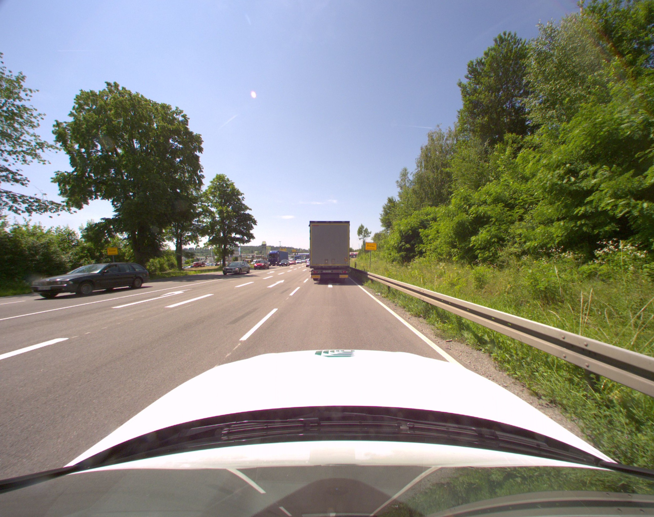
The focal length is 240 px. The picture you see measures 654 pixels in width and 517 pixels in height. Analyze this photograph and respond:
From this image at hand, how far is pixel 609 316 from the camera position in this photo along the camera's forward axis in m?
4.76

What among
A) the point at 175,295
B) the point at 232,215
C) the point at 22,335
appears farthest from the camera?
the point at 232,215

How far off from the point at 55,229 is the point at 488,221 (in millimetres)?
35254

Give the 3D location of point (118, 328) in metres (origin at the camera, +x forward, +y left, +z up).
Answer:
(5.59, 4.87, -1.60)

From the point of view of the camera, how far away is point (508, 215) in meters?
11.2

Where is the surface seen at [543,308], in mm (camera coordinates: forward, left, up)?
(5800, -5013, -1209)

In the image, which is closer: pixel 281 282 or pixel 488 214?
pixel 488 214

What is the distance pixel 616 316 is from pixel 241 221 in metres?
48.2

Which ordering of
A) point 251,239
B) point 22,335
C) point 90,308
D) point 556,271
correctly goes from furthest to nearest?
1. point 251,239
2. point 90,308
3. point 556,271
4. point 22,335

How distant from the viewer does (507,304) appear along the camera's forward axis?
22.0 feet

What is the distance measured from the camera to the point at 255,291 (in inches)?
469

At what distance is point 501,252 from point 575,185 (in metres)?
3.76

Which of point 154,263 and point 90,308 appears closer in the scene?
point 90,308

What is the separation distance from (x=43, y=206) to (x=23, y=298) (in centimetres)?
1006

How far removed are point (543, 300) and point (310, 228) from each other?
11.7 meters

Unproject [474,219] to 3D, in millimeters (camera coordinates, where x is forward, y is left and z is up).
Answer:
(12736, -7438, 1944)

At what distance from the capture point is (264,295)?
1061 centimetres

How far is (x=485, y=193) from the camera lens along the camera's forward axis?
12238 mm

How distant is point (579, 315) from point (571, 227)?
2.99 metres

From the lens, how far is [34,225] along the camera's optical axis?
70.0 ft

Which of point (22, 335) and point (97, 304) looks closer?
point (22, 335)

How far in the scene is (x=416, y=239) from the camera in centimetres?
2004

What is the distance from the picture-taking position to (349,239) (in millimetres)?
15239
